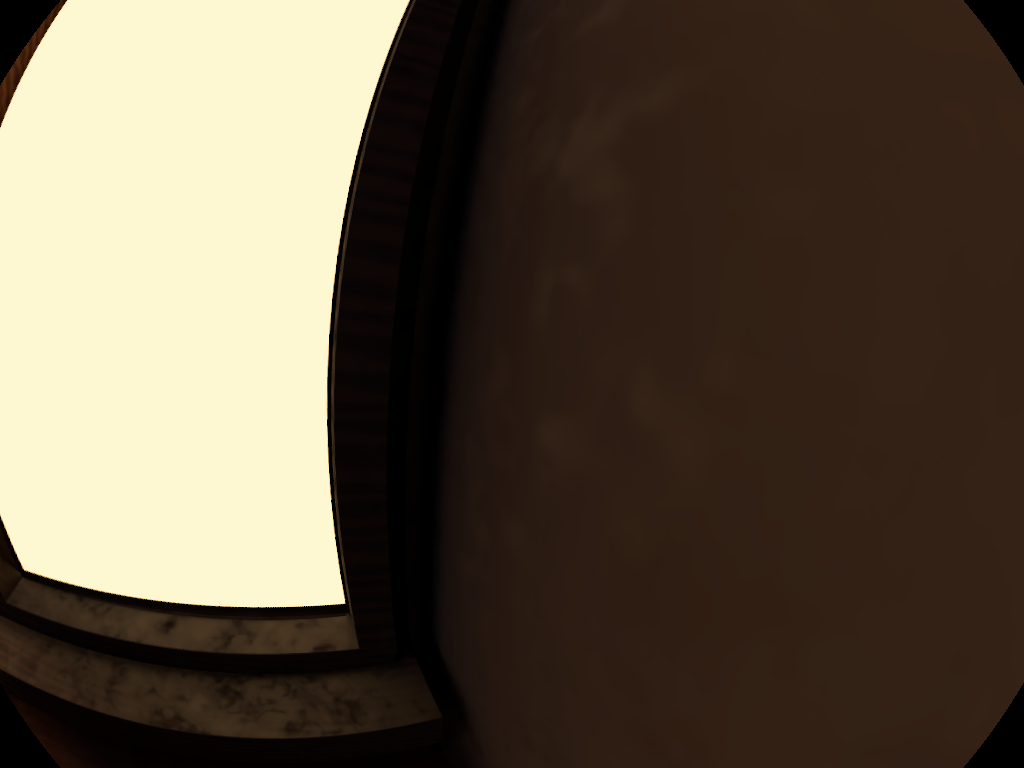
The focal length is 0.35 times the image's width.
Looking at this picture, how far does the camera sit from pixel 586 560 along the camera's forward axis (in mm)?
169

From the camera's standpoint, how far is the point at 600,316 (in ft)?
0.549

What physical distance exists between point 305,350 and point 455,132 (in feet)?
1.100

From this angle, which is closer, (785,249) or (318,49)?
(785,249)

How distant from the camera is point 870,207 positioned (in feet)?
0.188

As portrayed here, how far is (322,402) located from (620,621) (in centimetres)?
33.2

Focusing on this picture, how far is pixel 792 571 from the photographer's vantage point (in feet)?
0.259

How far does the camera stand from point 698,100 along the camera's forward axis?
10.5 centimetres

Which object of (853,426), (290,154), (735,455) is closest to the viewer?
(853,426)

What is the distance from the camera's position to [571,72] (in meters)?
0.178

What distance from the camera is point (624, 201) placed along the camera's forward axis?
15.0cm

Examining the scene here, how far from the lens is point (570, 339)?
0.616 feet

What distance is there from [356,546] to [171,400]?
0.824 ft

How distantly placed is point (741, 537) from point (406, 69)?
1.318ft

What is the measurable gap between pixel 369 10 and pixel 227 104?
20.5 cm

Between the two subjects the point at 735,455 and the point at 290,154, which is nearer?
the point at 735,455

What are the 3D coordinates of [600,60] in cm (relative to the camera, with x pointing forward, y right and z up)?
(15.3, 5.5, 20.1)

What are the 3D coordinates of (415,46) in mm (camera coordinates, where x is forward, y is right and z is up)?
(220, -91, 317)

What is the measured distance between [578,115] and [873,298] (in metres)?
0.193

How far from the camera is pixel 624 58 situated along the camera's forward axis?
0.447 feet

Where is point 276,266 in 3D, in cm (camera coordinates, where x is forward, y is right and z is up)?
(28.5, -23.1, 11.5)

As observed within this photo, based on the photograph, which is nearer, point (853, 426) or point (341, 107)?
point (853, 426)

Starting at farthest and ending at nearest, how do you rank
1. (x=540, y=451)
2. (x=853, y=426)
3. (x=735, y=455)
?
(x=540, y=451)
(x=735, y=455)
(x=853, y=426)
